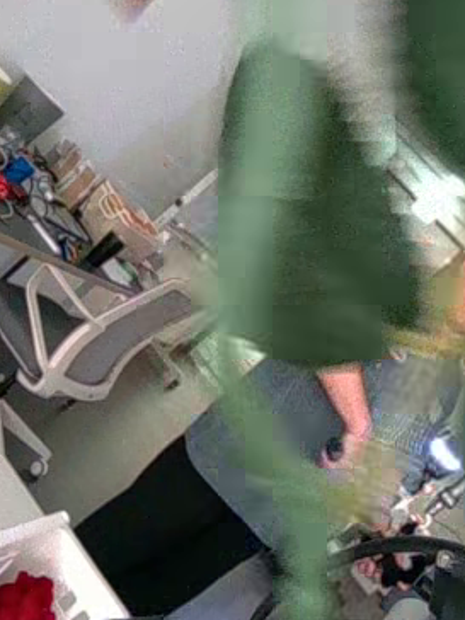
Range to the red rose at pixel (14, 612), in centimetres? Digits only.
66
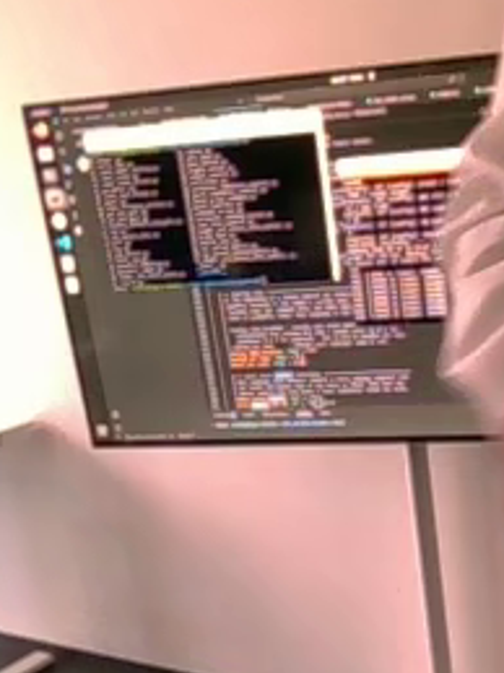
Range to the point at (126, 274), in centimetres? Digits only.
187
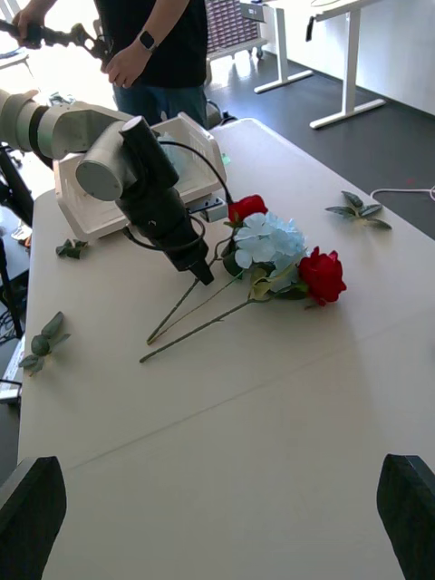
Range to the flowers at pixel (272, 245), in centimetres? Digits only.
55
